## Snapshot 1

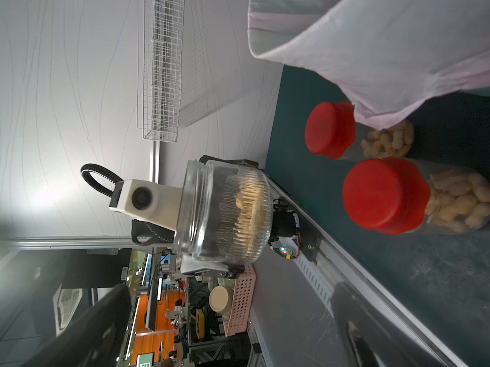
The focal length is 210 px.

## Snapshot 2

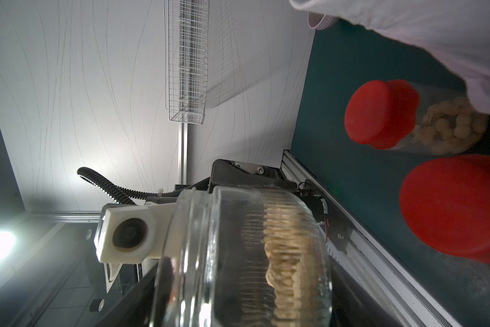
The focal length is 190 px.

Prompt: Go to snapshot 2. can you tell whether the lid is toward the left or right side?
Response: Right.

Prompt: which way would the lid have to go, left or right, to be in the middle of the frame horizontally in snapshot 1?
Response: Left.

